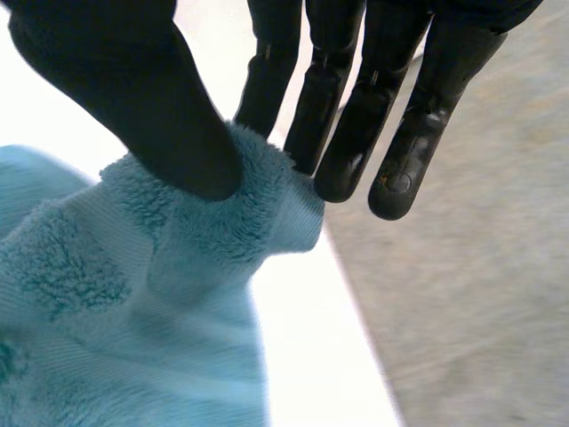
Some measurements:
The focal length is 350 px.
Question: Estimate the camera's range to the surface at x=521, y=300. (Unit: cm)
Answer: 50.8

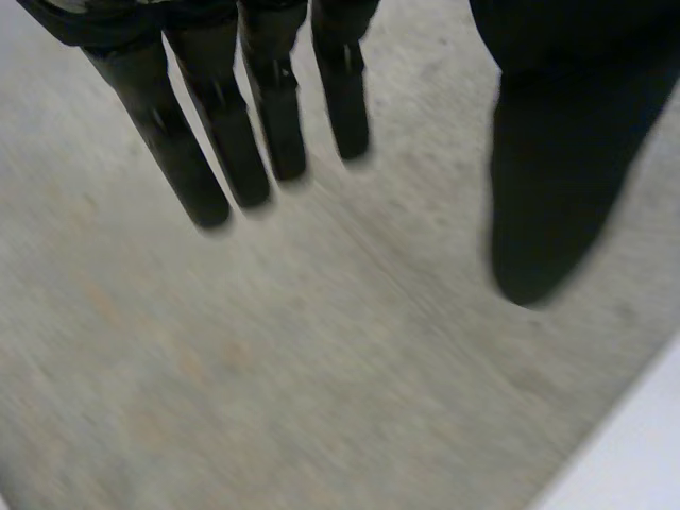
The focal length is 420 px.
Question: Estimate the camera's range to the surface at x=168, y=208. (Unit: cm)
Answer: 63.4

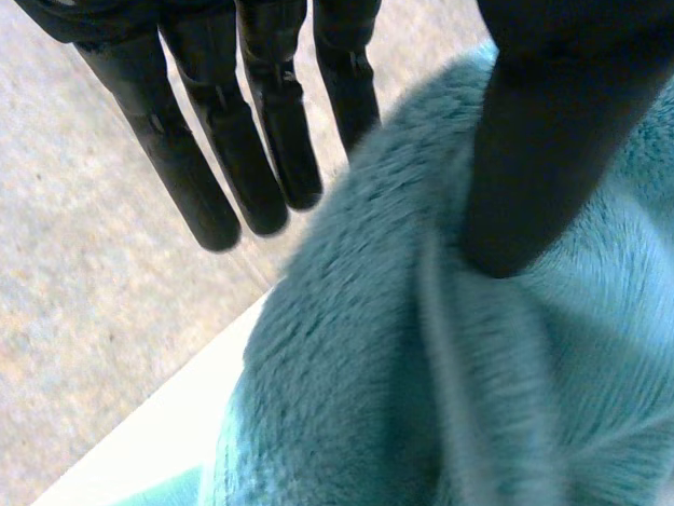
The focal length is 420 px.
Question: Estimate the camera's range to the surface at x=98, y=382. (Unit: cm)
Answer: 56.7

